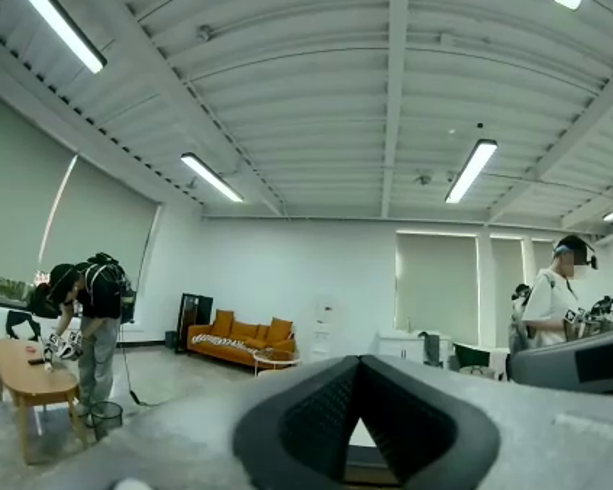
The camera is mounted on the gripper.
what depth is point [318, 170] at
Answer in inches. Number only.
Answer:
106.0
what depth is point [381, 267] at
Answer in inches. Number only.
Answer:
127.5
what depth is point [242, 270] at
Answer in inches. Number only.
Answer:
153.4
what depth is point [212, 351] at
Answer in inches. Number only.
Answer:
118.6
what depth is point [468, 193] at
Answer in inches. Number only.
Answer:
95.9
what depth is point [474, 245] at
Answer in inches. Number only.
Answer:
115.7
